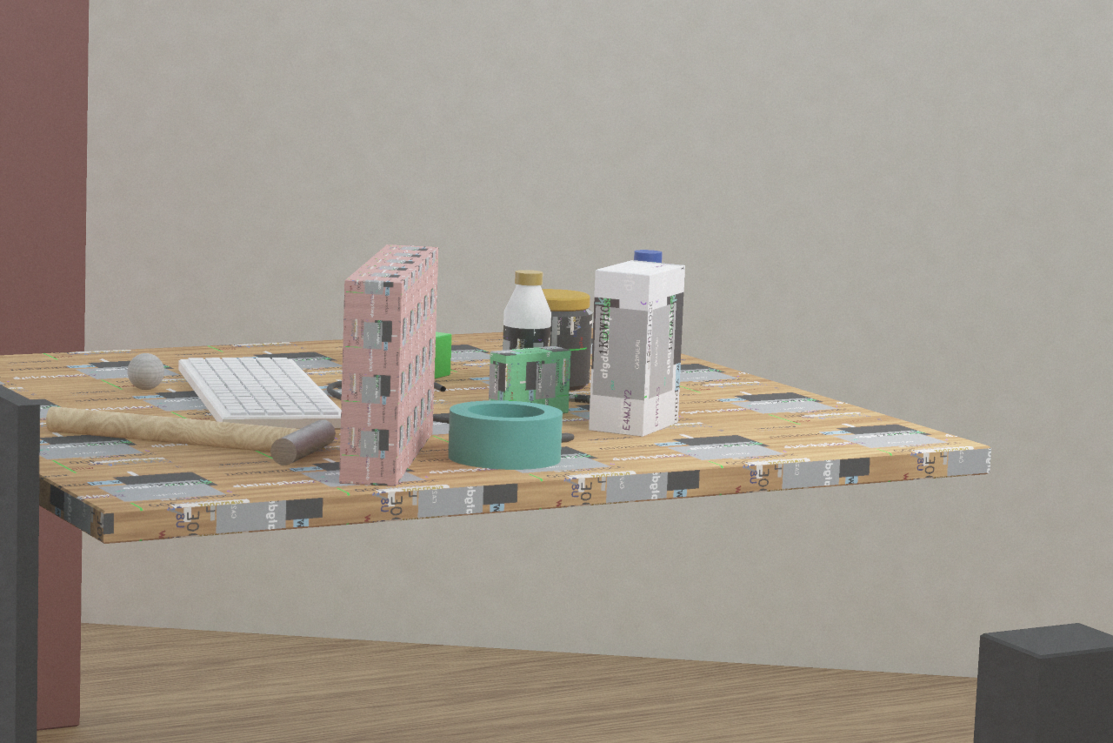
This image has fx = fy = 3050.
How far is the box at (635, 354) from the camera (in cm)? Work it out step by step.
Actual span ≈ 18.1 cm
Opposite edges: (632, 435), (640, 261)
Span in the image = √((640 − 632)² + (435 − 261)²) = 174 px
Depth = focal length × actual span / span in the image = 3050 × 18.1 / 174 = 317.3 cm
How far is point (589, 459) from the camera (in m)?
3.018
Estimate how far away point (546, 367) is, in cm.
324.1
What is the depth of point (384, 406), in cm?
284.2
